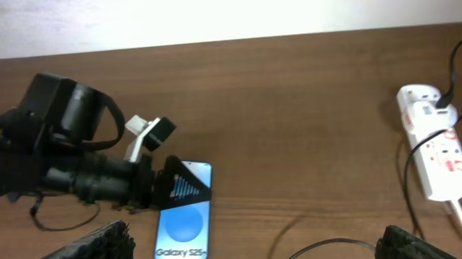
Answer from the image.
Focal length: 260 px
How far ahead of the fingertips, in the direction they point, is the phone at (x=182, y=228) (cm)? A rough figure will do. 24 cm
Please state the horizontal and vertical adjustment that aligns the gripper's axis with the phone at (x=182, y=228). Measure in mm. 116 mm to the left / 220 mm down
